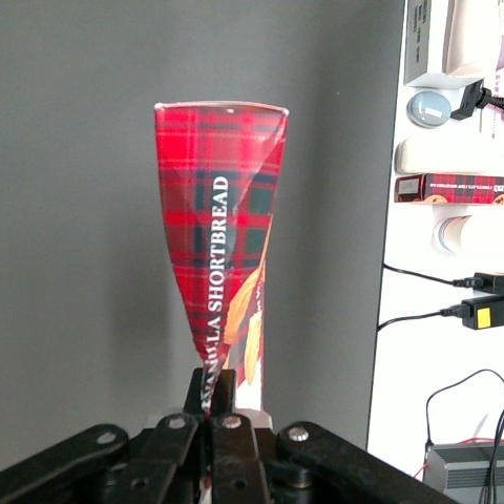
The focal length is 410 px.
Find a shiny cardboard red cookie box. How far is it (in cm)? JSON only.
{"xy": [428, 188], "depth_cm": 58.5}
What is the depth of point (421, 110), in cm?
62.3
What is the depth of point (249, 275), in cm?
12.3
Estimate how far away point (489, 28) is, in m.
0.556
